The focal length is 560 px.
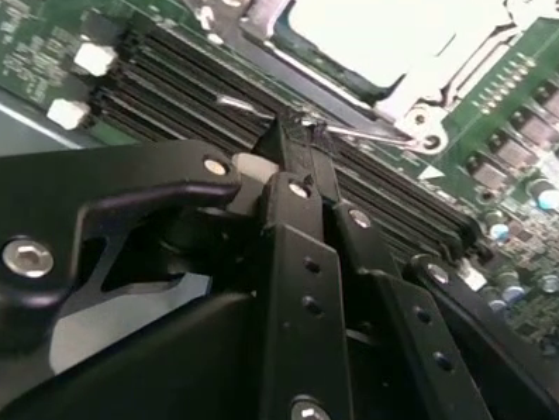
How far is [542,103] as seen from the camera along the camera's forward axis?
17.5cm

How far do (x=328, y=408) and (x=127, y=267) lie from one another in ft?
0.169

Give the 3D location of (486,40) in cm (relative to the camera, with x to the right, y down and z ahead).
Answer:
(6.1, -5.0, 16.3)

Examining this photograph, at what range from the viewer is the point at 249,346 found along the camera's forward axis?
77mm

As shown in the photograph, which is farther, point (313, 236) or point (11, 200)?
point (313, 236)

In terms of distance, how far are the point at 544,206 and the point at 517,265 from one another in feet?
0.115

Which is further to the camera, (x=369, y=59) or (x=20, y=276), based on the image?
(x=369, y=59)

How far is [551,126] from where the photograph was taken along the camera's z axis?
7.27 inches

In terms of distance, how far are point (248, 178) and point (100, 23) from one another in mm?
67

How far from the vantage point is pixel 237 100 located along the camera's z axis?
0.177m

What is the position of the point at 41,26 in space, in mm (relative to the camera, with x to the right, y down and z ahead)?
(-73, -56, 164)

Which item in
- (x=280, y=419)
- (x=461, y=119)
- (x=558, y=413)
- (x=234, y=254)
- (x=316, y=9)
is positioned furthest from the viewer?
(x=461, y=119)

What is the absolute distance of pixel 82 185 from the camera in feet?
0.283

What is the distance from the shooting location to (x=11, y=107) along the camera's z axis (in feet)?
0.572

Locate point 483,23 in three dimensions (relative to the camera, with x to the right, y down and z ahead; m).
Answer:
(0.059, -0.054, 0.160)

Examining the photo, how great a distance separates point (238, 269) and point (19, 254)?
45 mm

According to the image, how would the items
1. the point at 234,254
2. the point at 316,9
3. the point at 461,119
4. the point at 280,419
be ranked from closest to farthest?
the point at 280,419 < the point at 234,254 < the point at 316,9 < the point at 461,119

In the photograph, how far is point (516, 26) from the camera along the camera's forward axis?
0.162m

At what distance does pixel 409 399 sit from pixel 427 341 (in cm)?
1.2

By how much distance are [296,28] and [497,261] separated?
0.105m

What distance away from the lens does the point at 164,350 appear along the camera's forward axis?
0.072 m

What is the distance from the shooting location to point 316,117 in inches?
7.18

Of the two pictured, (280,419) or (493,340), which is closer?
(280,419)
